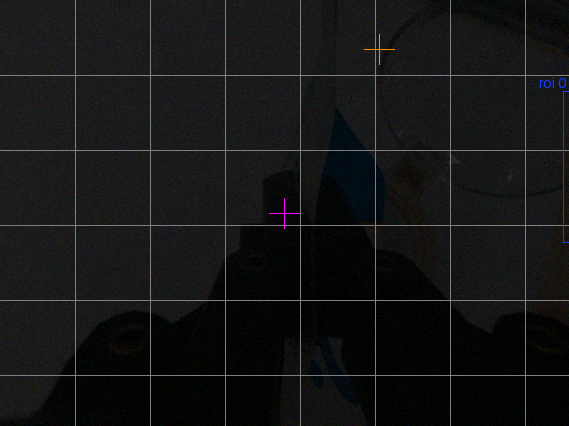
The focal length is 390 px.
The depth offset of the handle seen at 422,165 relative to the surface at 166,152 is -4.2 inches.
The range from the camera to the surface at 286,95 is 11.8 inches.
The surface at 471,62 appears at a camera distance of 12.5 inches.
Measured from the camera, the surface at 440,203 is 11.2 inches away.
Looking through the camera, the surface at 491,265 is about 10.8 inches away.
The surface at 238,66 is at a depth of 12.0 inches.
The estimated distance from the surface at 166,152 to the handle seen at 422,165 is 7.3 inches.
